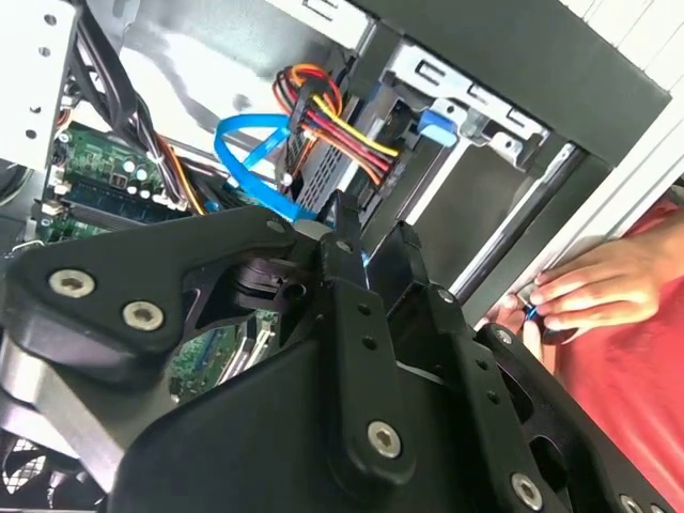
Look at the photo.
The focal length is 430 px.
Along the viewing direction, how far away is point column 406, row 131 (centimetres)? Roughly 18.8 cm.
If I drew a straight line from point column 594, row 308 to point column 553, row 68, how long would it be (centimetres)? Roughly 36.3 cm.
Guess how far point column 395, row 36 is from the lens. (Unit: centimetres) Roughly 15.0 cm.
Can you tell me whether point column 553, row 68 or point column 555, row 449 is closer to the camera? Point column 555, row 449.
